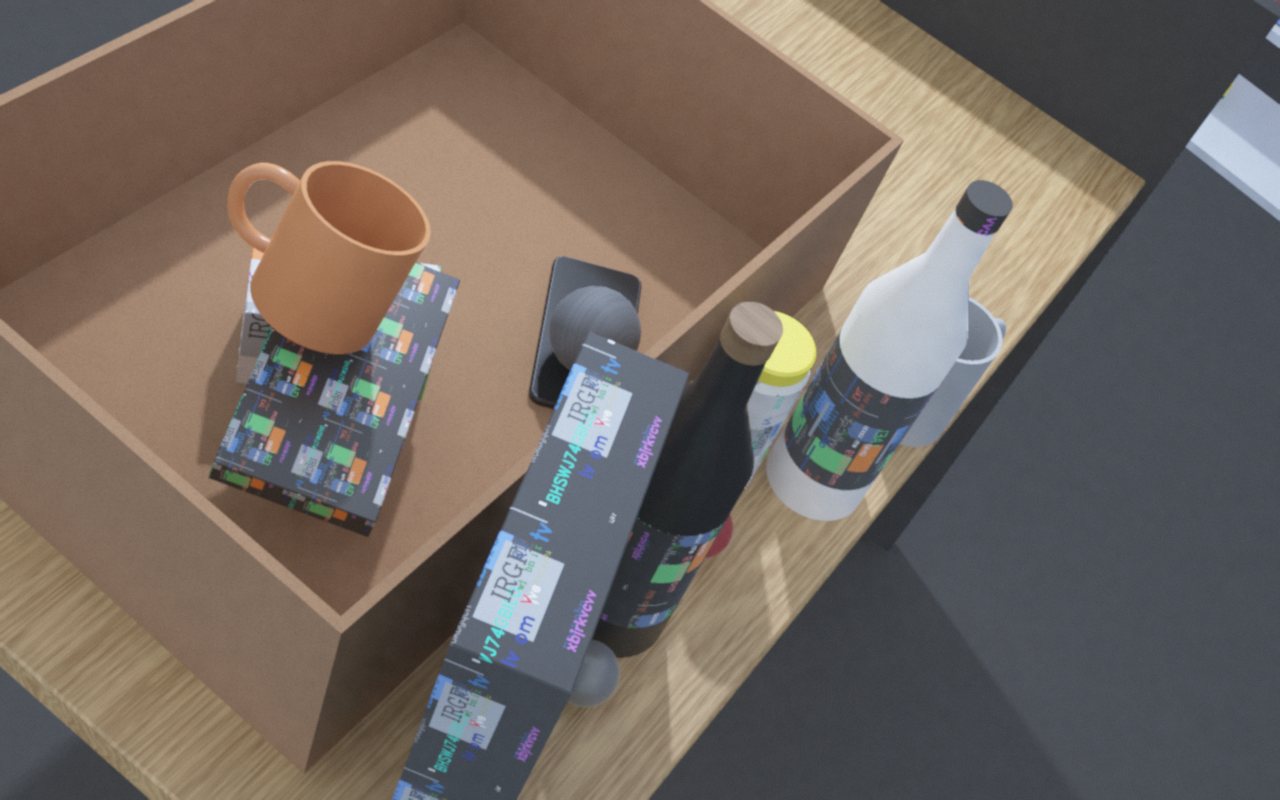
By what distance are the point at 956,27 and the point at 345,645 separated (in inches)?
38.86

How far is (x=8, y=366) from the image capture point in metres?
0.892

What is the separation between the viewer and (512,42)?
137.8cm

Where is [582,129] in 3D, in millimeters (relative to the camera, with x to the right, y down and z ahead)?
(-49, -228, 1359)

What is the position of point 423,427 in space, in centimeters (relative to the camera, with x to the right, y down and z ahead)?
(-15.1, 1.9, 112.5)

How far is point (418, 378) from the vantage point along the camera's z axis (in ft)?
3.385

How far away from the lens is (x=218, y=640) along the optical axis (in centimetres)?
92.1

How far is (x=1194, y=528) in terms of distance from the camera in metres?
2.207

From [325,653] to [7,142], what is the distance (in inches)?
15.91

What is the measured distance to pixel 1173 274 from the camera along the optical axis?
8.309 ft

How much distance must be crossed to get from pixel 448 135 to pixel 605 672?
51.0 centimetres

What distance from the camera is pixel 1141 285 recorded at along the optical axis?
2494mm

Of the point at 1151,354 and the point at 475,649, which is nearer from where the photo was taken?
the point at 475,649

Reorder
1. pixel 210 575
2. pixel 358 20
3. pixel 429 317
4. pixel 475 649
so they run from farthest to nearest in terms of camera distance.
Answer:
pixel 358 20 > pixel 429 317 > pixel 210 575 > pixel 475 649

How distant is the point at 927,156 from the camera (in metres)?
1.469

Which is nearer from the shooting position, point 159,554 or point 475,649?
point 475,649

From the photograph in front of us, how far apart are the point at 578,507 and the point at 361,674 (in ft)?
0.806
